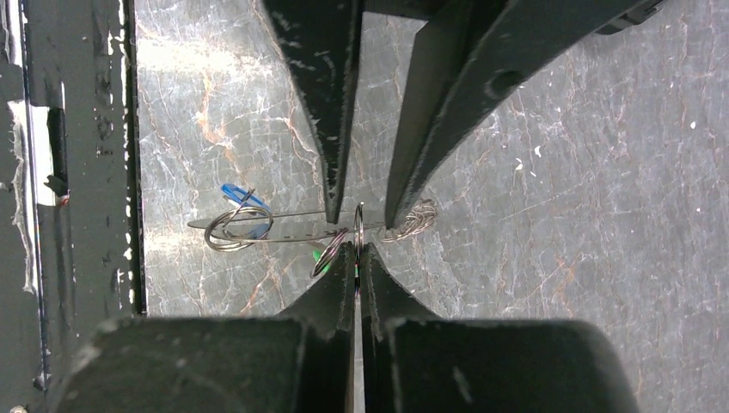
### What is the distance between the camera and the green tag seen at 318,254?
13 inches

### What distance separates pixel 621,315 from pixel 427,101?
17 inches

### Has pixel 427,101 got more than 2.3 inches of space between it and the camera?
yes

